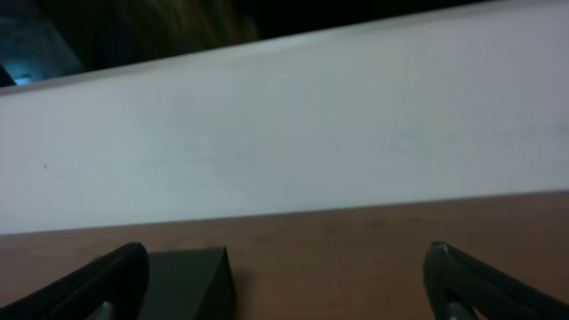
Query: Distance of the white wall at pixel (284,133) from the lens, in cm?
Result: Approximately 61.5cm.
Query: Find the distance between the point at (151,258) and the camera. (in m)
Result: I'd say 0.401m.
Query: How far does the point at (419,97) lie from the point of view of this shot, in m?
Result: Approximately 0.563m.
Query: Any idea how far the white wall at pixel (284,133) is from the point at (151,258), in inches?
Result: Roughly 13.5in.
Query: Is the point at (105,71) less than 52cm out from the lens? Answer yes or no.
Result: no
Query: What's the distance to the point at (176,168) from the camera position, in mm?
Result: That's 670mm.
